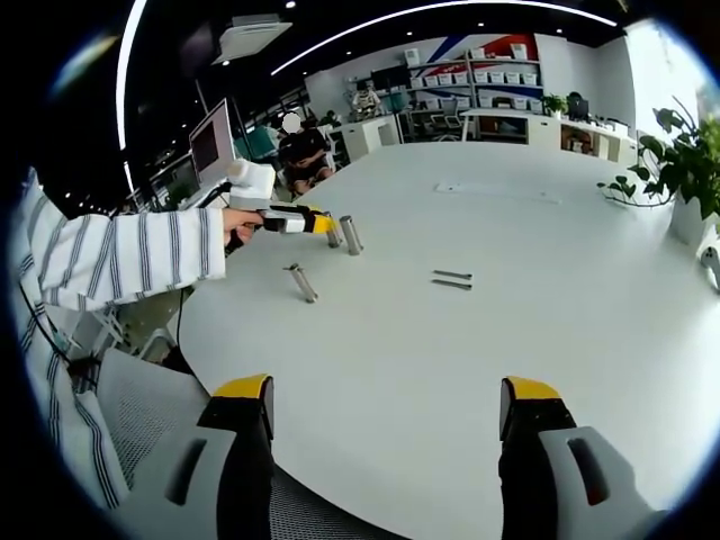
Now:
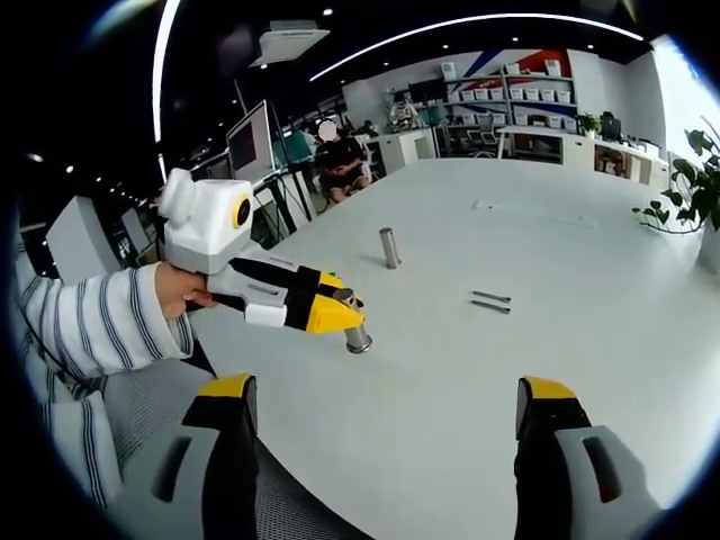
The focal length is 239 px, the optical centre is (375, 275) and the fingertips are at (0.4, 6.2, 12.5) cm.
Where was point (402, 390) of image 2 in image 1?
[371, 374]
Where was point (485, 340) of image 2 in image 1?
[448, 318]
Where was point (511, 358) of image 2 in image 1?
[475, 337]
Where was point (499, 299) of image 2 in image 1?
[460, 276]
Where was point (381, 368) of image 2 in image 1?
[350, 354]
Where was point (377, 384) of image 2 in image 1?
[347, 370]
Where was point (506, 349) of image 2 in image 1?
[470, 326]
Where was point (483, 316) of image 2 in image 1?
[445, 295]
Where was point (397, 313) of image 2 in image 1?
[361, 298]
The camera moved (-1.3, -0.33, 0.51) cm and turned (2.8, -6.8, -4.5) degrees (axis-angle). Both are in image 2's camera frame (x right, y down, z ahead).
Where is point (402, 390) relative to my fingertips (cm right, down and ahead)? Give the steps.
Match in image 1: (371, 374)
Lens distortion: too large to triangulate
Depth ≈ 21.4 cm
Right of the camera ≈ 2.6 cm
Down from the camera ≈ 11.3 cm
Offset = (right, down, depth) - fingertips = (2.6, 11.3, 21.4) - (0.4, 6.2, 12.5) = (2.2, 5.1, 8.9) cm
Is that point where the fingertips would close? no
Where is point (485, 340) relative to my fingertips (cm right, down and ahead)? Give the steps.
Match in image 1: (448, 318)
Lens distortion: small
With the camera's turn undone = (448, 318) rotated by (-2.8, 6.8, 4.5) degrees = (477, 339)
Shift in x = 477 - 485 = -8 px, too small to triangulate
Depth ≈ 23.4 cm
Right of the camera ≈ 11.9 cm
Down from the camera ≈ 7.1 cm
Offset = (right, down, depth) - fingertips = (11.9, 7.1, 23.4) - (0.4, 6.2, 12.5) = (11.5, 0.9, 10.9) cm
Is that point where the fingertips would close? no
